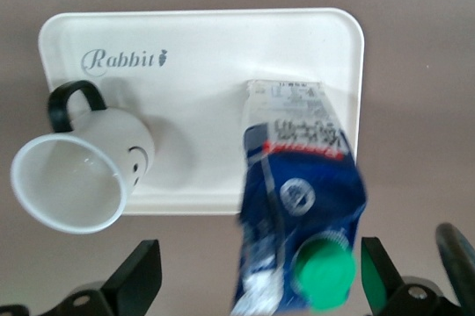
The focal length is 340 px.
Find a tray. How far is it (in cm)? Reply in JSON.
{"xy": [177, 69], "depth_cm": 33.3}
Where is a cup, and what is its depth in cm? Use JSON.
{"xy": [75, 175], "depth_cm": 32.6}
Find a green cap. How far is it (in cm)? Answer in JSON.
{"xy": [325, 265], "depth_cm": 14.9}
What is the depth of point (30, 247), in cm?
41.4
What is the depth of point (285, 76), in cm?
33.4
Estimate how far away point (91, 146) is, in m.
0.269
